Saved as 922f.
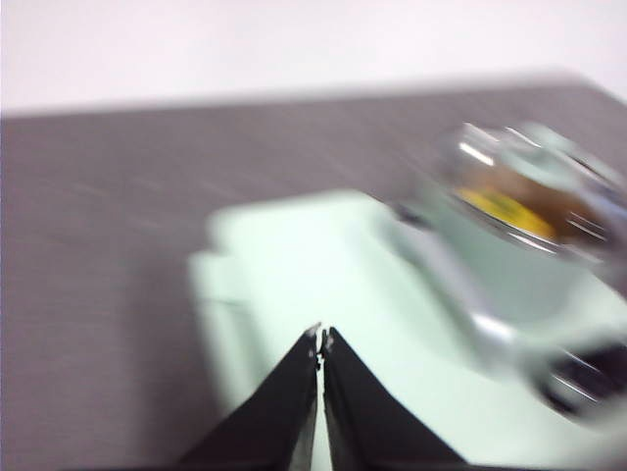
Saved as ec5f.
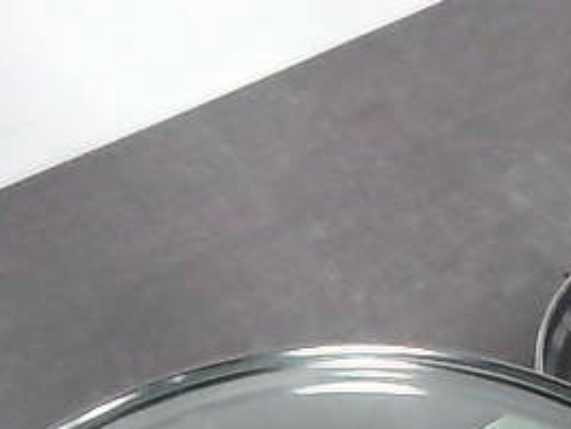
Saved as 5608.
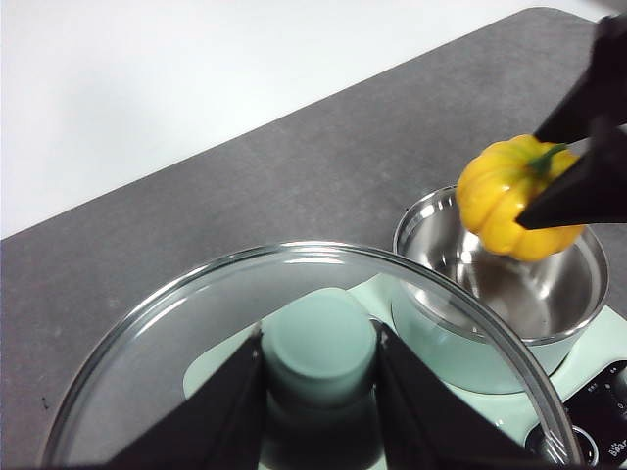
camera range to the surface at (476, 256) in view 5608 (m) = 0.401
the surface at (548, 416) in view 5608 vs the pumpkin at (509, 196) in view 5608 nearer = surface at (548, 416) in view 5608
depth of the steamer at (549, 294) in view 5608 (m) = 0.389
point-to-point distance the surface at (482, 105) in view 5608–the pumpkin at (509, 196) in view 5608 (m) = 0.496
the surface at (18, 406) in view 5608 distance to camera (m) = 0.448
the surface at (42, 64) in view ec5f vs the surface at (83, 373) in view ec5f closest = surface at (83, 373) in view ec5f
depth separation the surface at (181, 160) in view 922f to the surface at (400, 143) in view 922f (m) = 0.093
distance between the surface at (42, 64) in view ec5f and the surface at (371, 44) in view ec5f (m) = 0.244
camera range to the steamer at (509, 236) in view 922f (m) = 0.323
